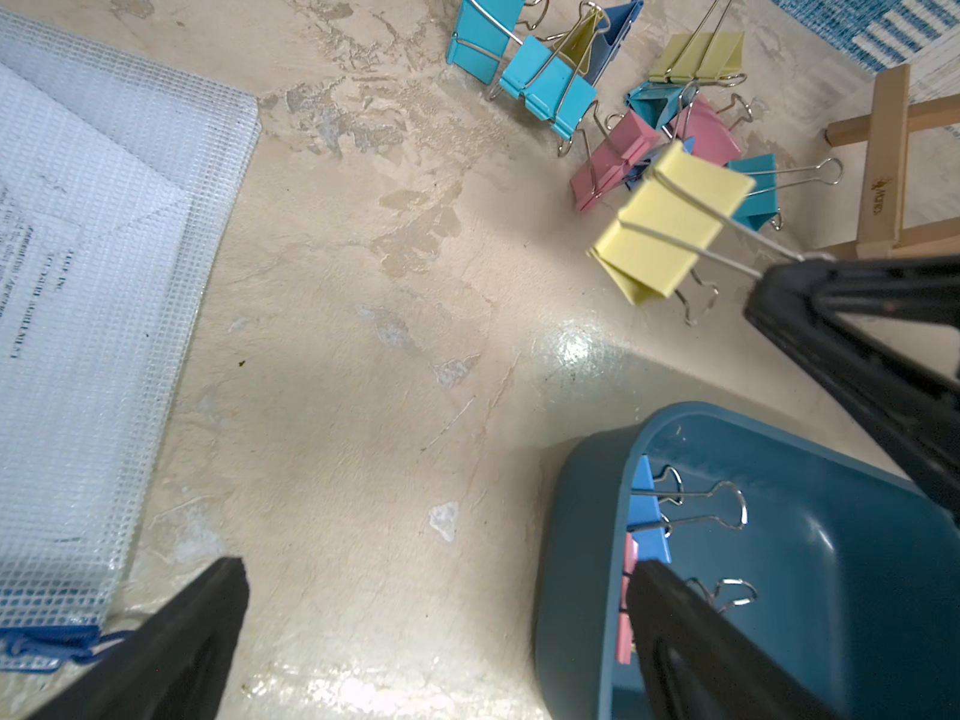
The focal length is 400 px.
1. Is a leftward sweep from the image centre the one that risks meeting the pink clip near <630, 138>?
no
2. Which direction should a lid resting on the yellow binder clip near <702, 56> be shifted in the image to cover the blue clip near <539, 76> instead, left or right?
left
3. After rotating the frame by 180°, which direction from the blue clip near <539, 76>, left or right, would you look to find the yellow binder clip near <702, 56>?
left
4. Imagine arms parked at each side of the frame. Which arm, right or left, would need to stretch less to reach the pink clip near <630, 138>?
right
